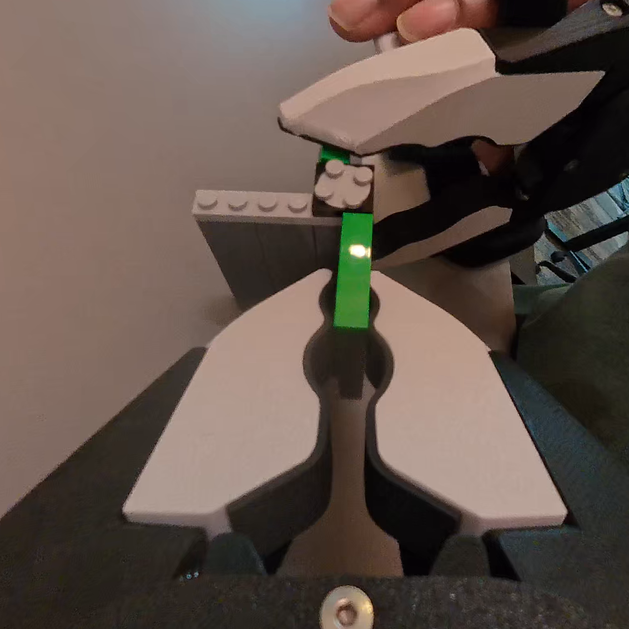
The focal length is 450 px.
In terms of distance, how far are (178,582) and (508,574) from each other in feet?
0.135

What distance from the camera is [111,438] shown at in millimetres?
77

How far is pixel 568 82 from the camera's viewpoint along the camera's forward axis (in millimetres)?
120

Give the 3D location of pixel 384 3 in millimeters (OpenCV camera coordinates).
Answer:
(21, -88, 124)

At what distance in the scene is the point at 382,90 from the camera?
0.111 meters

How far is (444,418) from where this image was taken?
7.7cm

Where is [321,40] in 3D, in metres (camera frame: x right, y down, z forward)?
(0.006, -0.170, 0.275)

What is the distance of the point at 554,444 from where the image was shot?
7.1 centimetres

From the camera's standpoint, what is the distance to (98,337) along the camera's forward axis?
14.5cm

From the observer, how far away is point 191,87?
20.0cm

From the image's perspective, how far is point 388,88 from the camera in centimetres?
11.1

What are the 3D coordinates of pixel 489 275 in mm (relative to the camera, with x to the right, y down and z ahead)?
(130, -29, 315)

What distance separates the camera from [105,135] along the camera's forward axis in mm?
168
